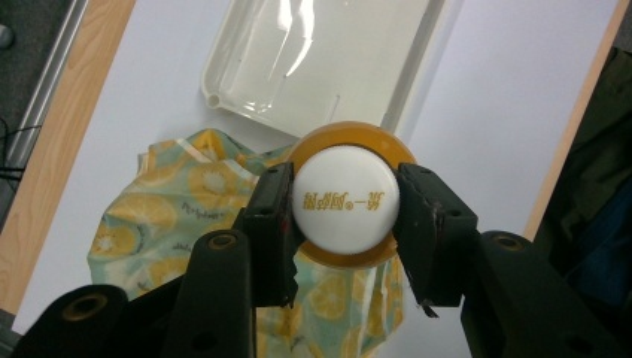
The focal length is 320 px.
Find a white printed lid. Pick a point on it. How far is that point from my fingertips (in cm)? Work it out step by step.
Where the fingertips would meet: at (343, 200), depth ≈ 11.4 cm
White printed lid: at (345, 194), depth ≈ 9.5 cm
Forward = object depth - fingertip depth = 9.5 - 11.4 = -1.9 cm
Right of the fingertips ≈ -0.1 cm
Down from the fingertips ≈ -0.3 cm
Total distance = sqrt(forward^2 + right^2 + down^2) = sqrt((-1.9)^2 + (-0.1)^2 + (-0.3)^2) = 1.9 cm
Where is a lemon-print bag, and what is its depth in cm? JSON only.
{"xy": [181, 202], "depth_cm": 27.2}
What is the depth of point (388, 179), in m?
0.095
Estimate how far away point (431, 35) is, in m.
0.342
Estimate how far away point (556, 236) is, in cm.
39.7
